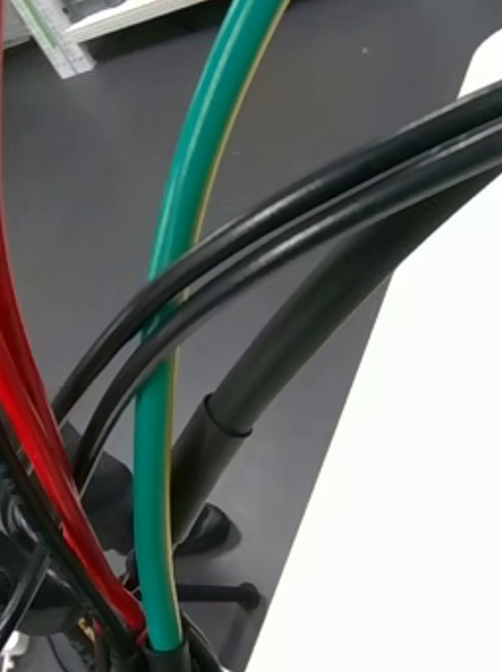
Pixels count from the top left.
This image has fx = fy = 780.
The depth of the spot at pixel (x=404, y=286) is 0.67 m.
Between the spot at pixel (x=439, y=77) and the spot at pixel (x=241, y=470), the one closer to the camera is the spot at pixel (x=241, y=470).
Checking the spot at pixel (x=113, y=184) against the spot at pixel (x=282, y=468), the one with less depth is the spot at pixel (x=282, y=468).
